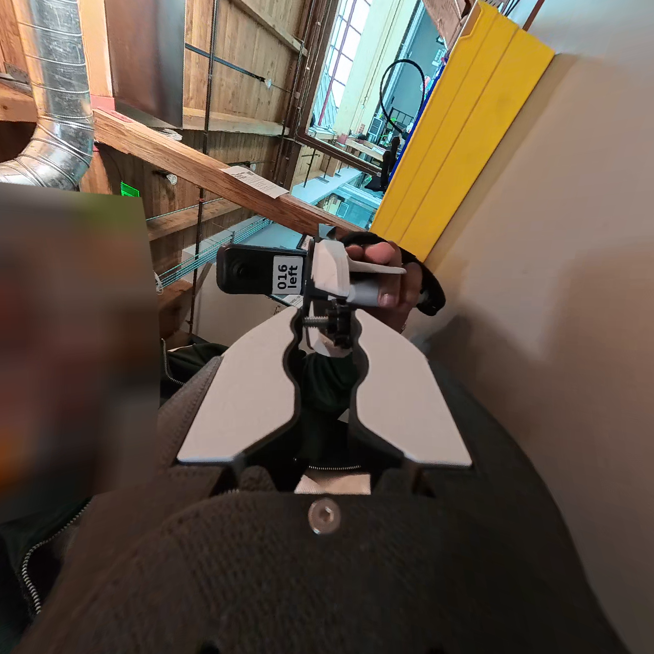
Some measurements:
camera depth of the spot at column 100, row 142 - 2.01 metres
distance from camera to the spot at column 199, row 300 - 4.60 metres
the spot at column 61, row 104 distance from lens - 1.53 metres
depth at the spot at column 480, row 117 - 0.33 metres
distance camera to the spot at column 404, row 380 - 0.09 metres
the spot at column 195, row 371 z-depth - 0.42 metres
